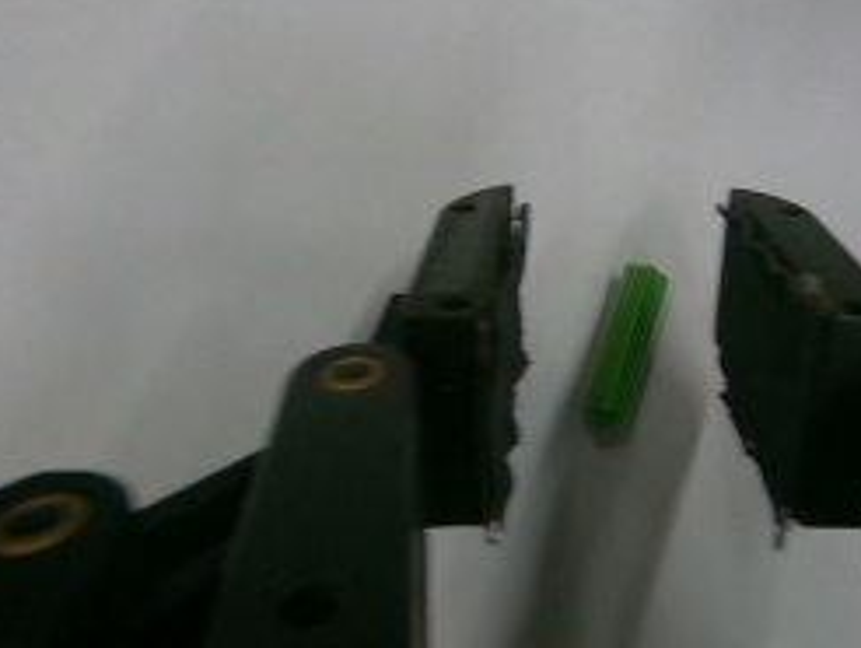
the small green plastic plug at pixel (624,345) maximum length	0.026 m
